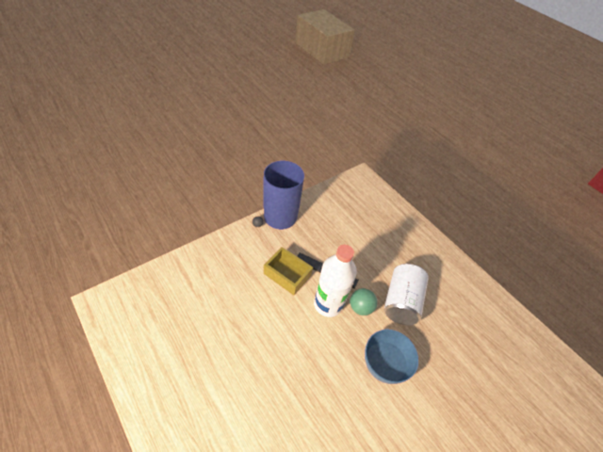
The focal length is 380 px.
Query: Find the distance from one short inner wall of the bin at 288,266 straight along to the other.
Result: 0.074 m
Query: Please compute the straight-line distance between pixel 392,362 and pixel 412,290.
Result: 0.145 m
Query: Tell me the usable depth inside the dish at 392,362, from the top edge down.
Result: 0.037 m
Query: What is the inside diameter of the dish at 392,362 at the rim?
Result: 0.097 m
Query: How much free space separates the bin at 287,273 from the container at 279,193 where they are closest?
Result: 0.074 m
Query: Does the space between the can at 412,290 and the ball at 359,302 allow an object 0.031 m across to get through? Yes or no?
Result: no
